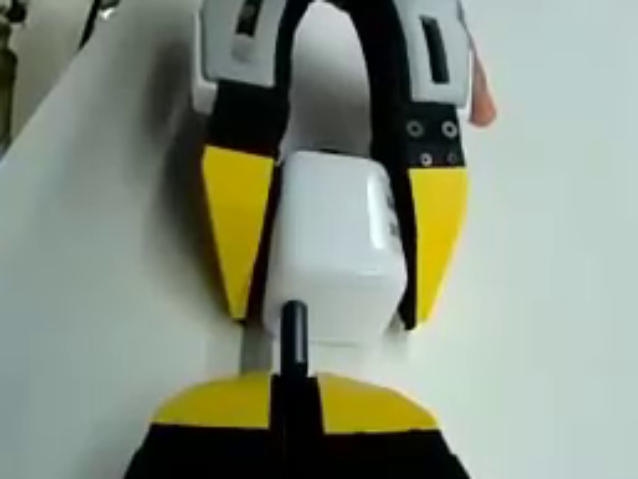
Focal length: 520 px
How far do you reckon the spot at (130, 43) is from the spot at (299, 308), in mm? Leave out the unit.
197
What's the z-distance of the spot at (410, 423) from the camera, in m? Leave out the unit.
0.098
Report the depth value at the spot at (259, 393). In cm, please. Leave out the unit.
10.7
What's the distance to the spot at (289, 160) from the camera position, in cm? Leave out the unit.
15.9
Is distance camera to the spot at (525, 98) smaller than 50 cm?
yes
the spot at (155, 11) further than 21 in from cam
no
